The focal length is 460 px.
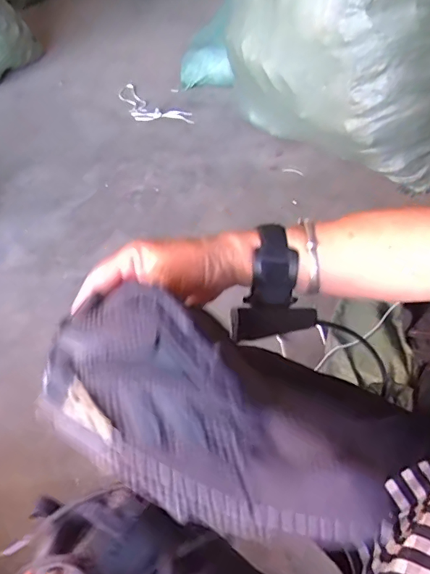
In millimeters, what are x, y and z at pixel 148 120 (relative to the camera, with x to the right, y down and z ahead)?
(-260, -651, 1753)

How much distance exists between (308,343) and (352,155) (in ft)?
2.153

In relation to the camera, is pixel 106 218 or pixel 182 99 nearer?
pixel 106 218

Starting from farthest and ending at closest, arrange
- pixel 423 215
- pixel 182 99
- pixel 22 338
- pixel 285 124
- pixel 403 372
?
pixel 182 99, pixel 285 124, pixel 22 338, pixel 403 372, pixel 423 215

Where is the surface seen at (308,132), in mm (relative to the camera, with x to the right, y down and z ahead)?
(315, -526, 1511)

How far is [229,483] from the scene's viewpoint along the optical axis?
0.244m

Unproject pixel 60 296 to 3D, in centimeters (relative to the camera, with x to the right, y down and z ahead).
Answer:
(-35.8, 1.7, 109.7)

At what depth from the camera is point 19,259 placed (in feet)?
4.008

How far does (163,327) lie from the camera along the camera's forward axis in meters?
0.281

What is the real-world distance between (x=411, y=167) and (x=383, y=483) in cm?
118.4

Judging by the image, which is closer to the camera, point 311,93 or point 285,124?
point 311,93

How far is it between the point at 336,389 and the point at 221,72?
168.0 cm

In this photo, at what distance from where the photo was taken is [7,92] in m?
2.035

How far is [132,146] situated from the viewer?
1664 millimetres

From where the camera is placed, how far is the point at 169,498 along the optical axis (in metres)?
0.246

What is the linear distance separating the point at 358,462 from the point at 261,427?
20.3 centimetres

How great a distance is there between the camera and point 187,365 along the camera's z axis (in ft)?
0.898

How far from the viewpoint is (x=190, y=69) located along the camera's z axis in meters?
1.938

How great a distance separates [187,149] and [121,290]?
1459 mm

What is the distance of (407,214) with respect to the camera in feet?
1.162

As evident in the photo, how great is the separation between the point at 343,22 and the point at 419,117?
0.350 m

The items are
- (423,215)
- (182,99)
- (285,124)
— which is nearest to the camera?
(423,215)

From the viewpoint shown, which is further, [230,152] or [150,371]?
[230,152]
